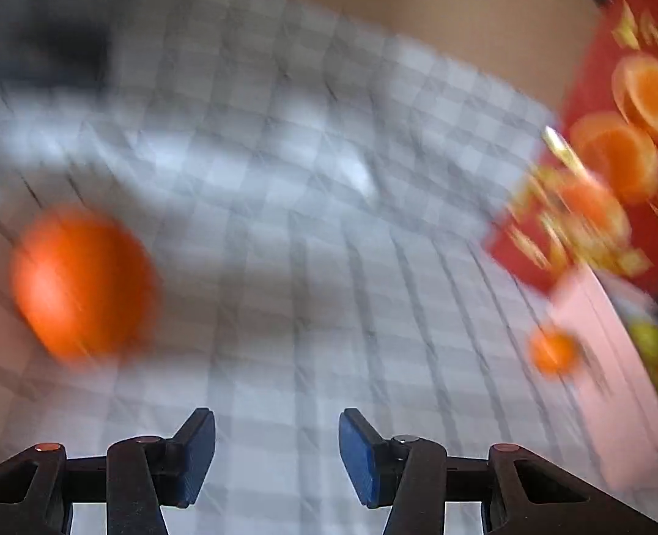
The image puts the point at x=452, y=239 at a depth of 0.44 m.
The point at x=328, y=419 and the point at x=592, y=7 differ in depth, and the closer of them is the point at x=328, y=419.
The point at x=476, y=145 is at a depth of 0.44 m.
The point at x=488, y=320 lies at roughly 0.37 m from the camera.
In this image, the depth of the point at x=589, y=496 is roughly 0.07 m.
